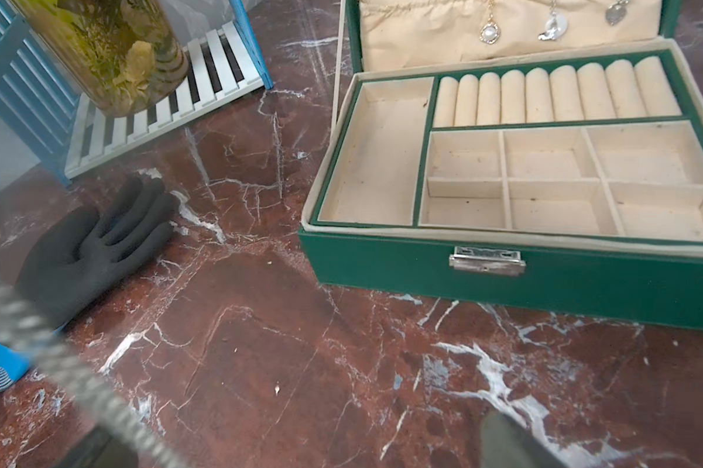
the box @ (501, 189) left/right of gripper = right
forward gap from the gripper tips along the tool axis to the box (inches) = 6.4
